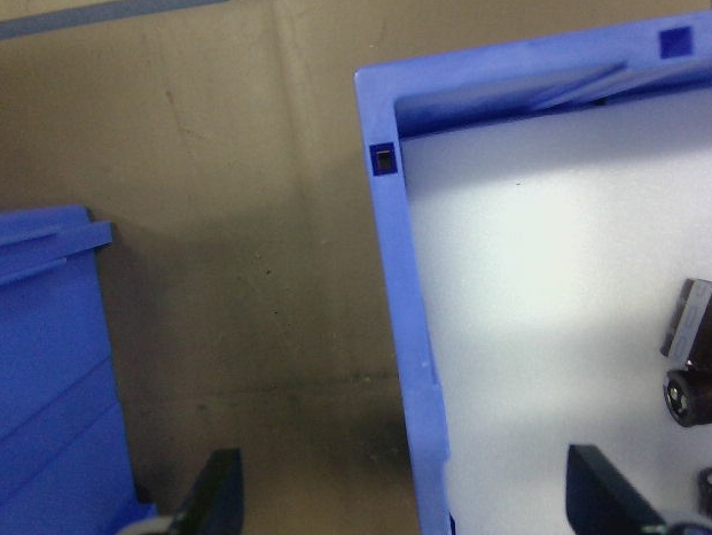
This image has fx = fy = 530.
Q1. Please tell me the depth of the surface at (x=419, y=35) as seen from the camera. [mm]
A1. 291 millimeters

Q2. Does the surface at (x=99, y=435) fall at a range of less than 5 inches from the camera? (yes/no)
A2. no

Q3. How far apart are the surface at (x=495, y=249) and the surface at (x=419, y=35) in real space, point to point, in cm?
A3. 12.5 centimeters

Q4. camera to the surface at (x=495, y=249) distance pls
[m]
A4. 0.274 meters

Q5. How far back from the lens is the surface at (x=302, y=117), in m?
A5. 0.303 meters

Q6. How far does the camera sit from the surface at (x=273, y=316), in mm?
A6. 326 millimeters

